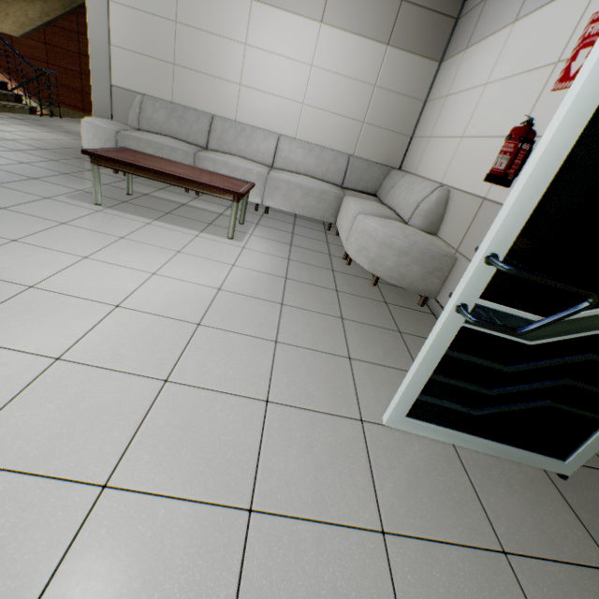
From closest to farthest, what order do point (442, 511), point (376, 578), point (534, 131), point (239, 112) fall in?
1. point (376, 578)
2. point (442, 511)
3. point (534, 131)
4. point (239, 112)

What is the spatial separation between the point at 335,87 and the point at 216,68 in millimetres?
1812

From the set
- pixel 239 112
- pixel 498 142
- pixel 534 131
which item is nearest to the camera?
pixel 534 131

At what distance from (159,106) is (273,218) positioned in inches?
97.1

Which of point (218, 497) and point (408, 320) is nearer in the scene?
point (218, 497)

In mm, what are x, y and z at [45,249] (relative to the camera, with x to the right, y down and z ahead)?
(-1856, -366, 2188)

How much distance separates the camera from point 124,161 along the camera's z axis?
293 centimetres

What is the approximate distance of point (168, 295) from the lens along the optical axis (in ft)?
6.83

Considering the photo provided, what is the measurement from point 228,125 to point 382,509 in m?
5.21

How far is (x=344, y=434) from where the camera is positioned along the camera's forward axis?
57.0 inches

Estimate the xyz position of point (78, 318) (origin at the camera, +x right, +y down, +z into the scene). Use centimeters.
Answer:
(-123, 11, 166)

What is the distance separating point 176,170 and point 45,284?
6.06 ft

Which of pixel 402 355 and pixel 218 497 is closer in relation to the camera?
pixel 218 497

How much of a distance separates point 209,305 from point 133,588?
4.90 feet

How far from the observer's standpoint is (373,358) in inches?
80.9

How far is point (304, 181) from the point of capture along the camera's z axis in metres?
4.49

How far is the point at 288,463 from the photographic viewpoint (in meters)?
1.25

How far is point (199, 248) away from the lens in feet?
9.53

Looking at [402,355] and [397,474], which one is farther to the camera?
[402,355]

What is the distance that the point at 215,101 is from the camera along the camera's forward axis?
15.4 feet

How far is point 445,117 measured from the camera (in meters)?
3.87

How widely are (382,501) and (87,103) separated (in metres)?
13.5

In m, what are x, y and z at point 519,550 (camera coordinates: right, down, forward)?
(0.87, 0.99, 1.18)
